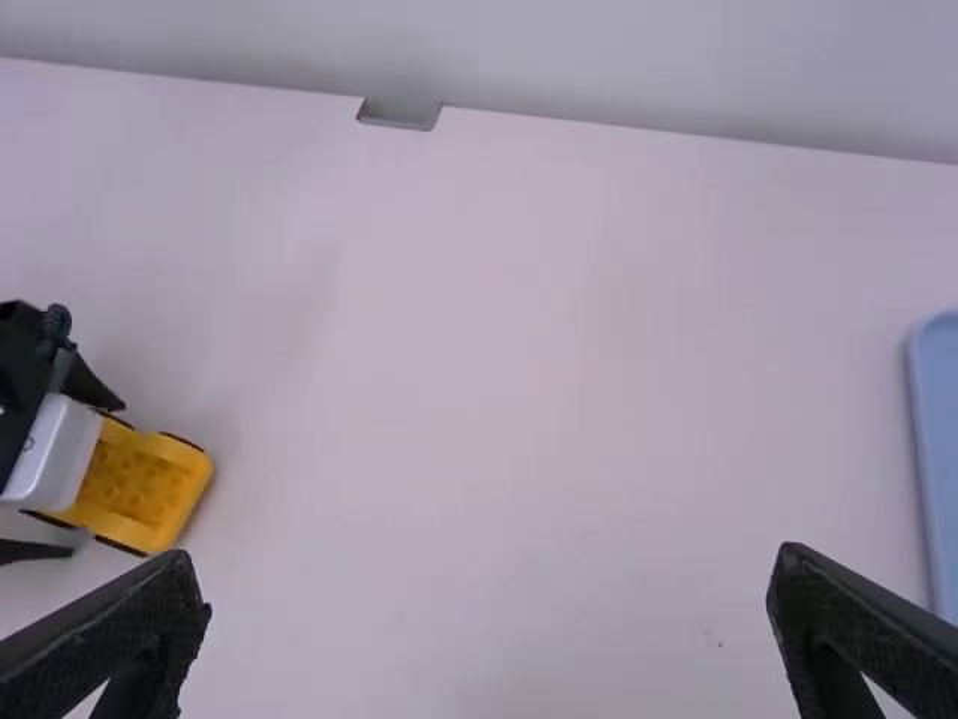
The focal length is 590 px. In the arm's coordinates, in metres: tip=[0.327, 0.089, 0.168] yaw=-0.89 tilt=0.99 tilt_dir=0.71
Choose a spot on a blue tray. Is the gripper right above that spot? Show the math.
Blue tray: at (933, 348)
Going straight down, the gripper lands at: (511, 666)
Offset right in the image ≈ 0.248 m
Offset up in the image ≈ 0.158 m
Image right, in the arm's axes = (cos(yaw), sin(yaw)) = (cos(-0.89), sin(-0.89)) = (0.629, -0.777)
Image up, in the arm's axes = (-sin(yaw), cos(yaw)) = (0.777, 0.629)
Move = offset right × image right + offset up × image up = 0.248 × (0.629, -0.777) + 0.158 × (0.777, 0.629) = (0.279, -0.093) m
Goal = tip + move = (0.327, 0.089) + (0.279, -0.093) = (0.606, -0.004) m
Length of the move = √(0.279² + (-0.093)²) = 0.294 m
Lined up (within 0.02 m)? 0.294 ≥ 0.02, so no
